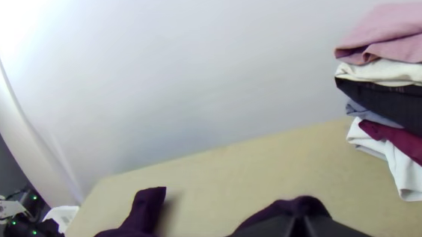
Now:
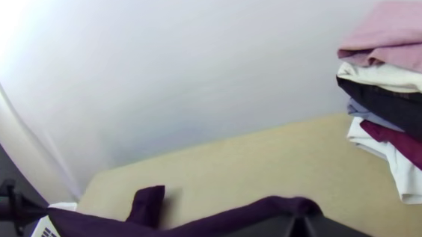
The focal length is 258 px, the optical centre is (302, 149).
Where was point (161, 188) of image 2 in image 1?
[163, 190]
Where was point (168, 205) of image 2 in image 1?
[168, 207]
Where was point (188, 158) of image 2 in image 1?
[190, 163]
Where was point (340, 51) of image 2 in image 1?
[337, 51]
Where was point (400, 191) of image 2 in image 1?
[399, 188]
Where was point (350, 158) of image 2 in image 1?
[350, 160]
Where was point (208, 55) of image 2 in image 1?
[213, 63]
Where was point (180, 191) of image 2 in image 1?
[181, 194]
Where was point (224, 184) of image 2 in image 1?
[224, 186]
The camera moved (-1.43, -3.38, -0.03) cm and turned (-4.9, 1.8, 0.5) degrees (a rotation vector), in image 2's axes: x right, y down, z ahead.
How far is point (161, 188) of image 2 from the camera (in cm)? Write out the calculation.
In image 1: (163, 190)
Lens distortion: too large to triangulate
Estimated depth ≈ 46.8 cm
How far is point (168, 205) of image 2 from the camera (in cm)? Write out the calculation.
In image 1: (168, 207)
Lens distortion: too large to triangulate
Estimated depth ≈ 46.7 cm
